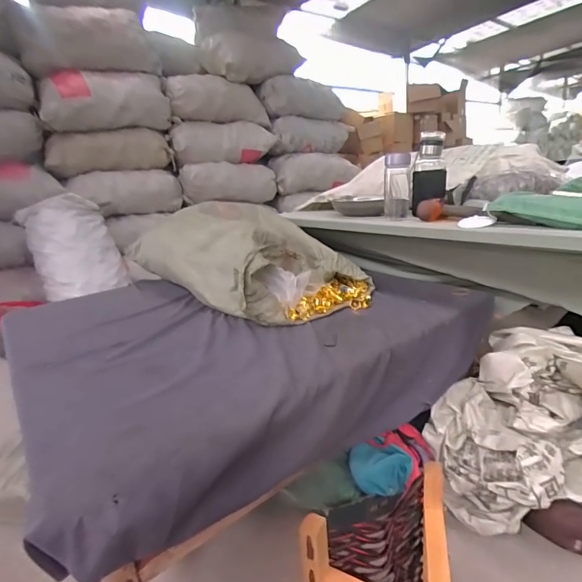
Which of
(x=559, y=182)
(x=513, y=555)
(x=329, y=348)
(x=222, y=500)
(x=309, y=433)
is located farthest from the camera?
(x=559, y=182)

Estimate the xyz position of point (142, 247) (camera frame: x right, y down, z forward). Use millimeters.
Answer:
(-491, -144, 1275)

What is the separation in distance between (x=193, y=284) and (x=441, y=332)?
62.8 centimetres

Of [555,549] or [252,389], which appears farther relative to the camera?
[555,549]

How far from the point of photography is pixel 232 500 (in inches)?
20.25

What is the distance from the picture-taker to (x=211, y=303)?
1.008 metres

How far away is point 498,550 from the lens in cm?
82.0

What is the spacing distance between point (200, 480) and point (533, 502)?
67.0 centimetres

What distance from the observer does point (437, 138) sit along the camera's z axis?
106.7 centimetres

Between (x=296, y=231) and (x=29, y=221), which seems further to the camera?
(x=29, y=221)

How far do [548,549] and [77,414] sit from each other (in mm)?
968

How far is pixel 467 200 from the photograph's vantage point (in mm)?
999

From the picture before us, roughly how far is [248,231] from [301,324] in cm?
26.0

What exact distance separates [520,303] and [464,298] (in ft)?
0.499

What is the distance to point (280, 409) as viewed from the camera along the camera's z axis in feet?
1.875

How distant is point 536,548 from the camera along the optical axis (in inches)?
32.36

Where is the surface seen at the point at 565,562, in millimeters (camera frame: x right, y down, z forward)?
(565, 559, 792)

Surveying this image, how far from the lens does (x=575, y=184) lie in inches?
34.86

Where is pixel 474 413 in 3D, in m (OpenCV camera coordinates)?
(0.427, 0.284, 0.892)

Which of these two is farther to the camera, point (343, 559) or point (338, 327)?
point (338, 327)

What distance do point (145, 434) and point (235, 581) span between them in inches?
20.06

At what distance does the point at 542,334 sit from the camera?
2.907 feet

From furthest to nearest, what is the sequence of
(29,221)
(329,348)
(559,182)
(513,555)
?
(29,221) → (559,182) → (513,555) → (329,348)
